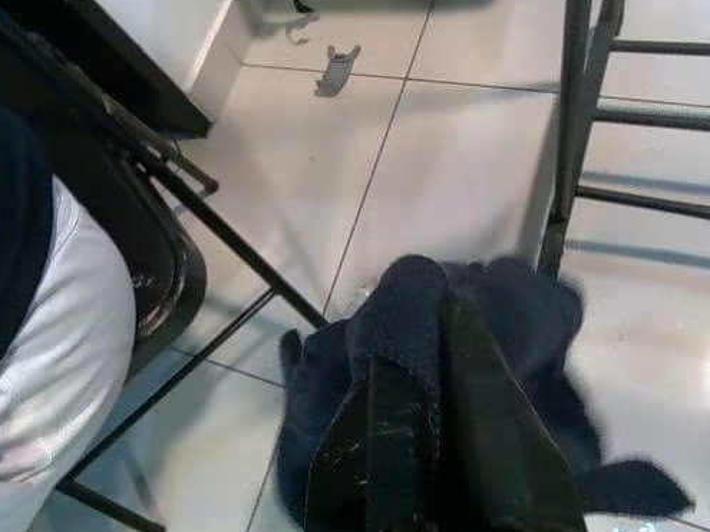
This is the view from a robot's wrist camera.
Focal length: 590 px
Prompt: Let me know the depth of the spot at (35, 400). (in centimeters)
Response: Around 41.4 centimeters

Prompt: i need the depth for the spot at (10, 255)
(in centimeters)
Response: Around 38.5 centimeters

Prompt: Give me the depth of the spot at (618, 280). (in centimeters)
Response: Around 70.6 centimeters

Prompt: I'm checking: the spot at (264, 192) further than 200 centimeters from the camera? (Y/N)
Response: N

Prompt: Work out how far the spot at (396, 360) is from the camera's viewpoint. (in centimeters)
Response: Around 7.6 centimeters

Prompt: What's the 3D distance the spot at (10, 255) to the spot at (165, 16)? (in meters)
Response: Around 0.647 meters

